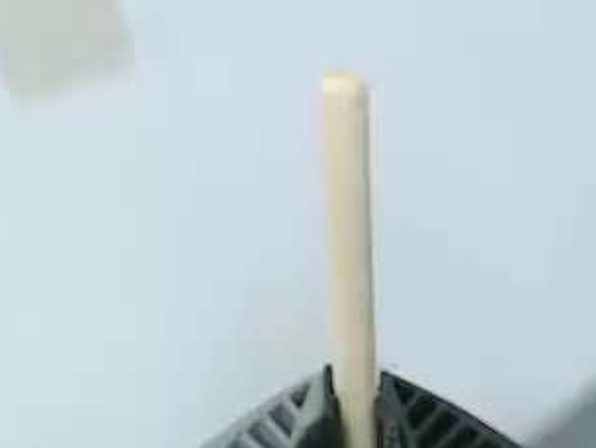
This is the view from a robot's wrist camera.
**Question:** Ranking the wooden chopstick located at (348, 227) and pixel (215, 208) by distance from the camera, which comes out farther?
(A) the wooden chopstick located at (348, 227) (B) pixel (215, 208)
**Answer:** (B) pixel (215, 208)

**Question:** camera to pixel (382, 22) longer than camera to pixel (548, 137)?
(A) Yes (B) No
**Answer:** (B) No

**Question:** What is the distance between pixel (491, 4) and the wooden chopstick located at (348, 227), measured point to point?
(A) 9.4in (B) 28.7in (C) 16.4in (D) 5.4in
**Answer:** (C) 16.4in

